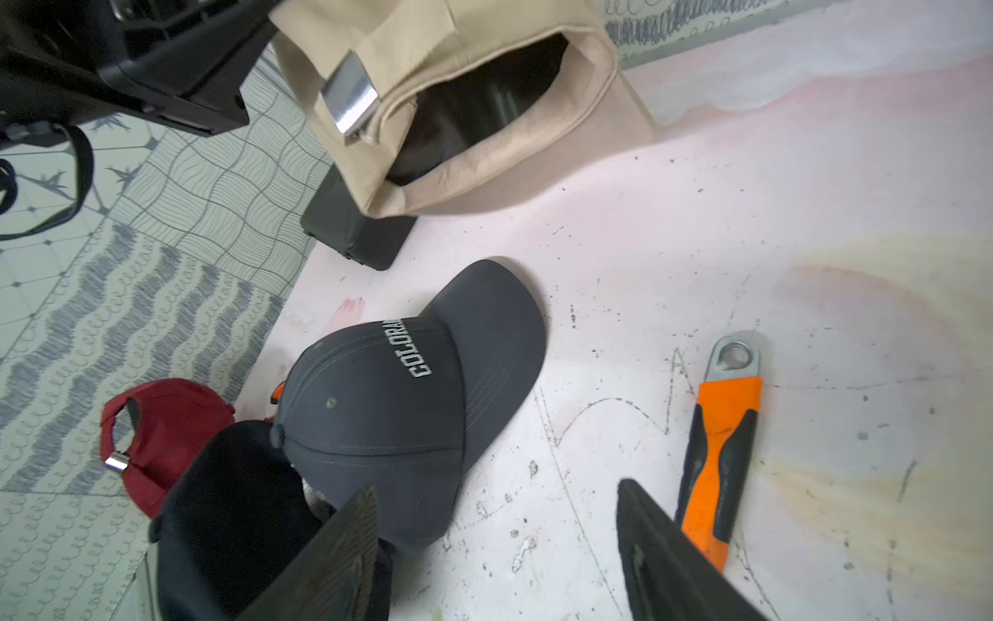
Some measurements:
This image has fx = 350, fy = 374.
(1) To line the hand up with the silver buckle located at <349, 93>, how far left or right, and how far up or down (cm)?
Solution: 5.3cm to the left, then 9.5cm up
(2) How far from the tips of my gripper is the dark grey fabric baseball cap located at <401, 393> (cm)?
Solution: Roughly 16.7cm
